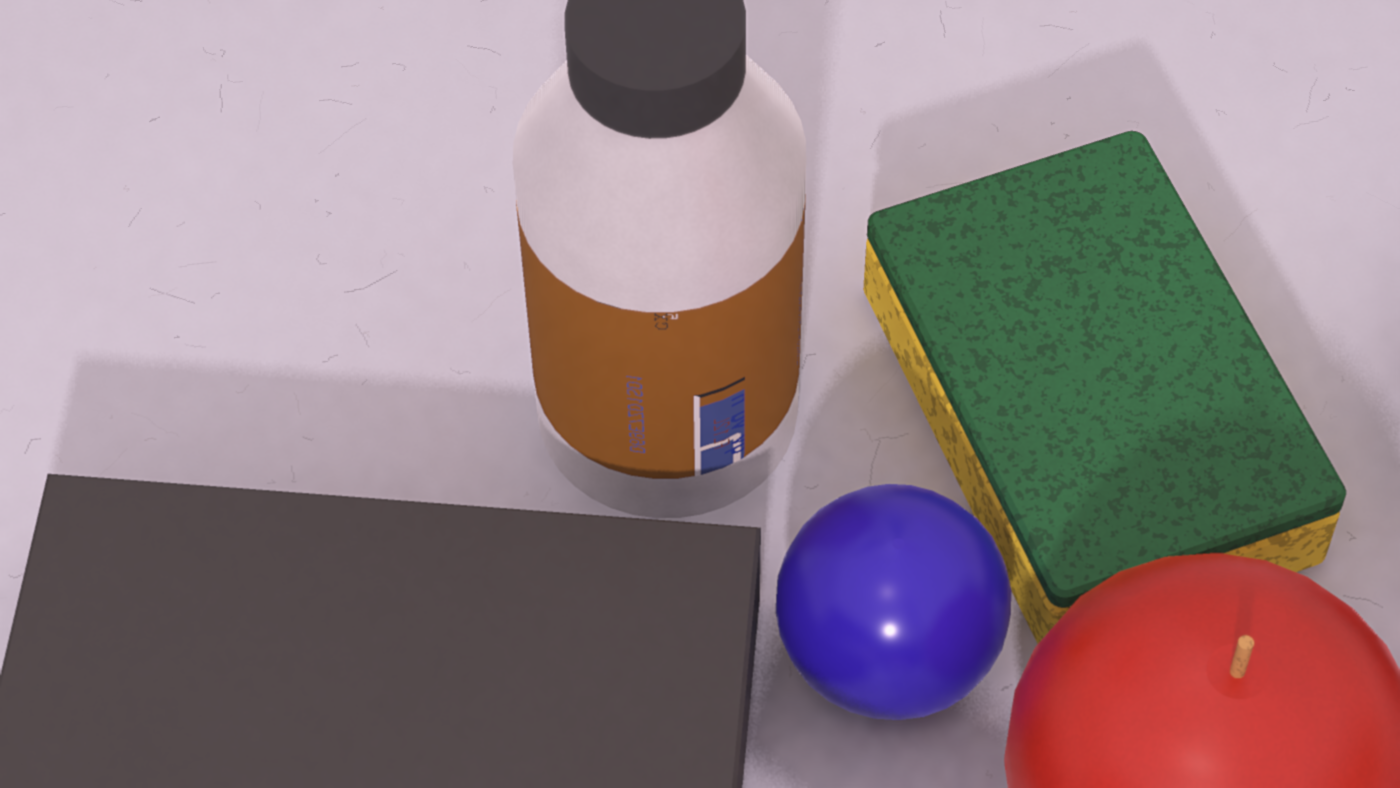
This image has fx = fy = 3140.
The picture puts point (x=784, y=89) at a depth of 661mm.
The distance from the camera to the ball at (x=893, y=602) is 550mm.
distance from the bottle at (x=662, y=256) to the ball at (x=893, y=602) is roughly 74mm
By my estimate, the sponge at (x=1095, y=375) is 592mm from the camera.
